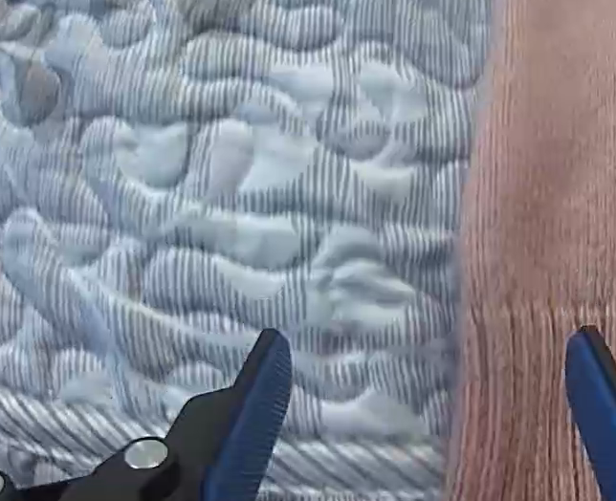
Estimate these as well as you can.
Is the quilted bedspread at x=94, y=13 out past 400 mm from the camera?
Nope
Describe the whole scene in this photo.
A close view from above shows a pale blue-grey striped fabric with puffy stitching filling most of the frame. A pinkish-brown knitted item lies along the right side, with ribbing towards its lower end. Two blue-and-black gripper fingers reach in from the bottom.
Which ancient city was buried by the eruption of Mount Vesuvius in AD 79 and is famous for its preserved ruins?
Pompeii
Please estimate how far point x=24, y=238 lies from point x=439, y=355. [millimeters]
123 mm or so.
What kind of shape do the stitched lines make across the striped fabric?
Wavy, winding curves
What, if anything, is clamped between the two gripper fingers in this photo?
Nothing appears to be clamped
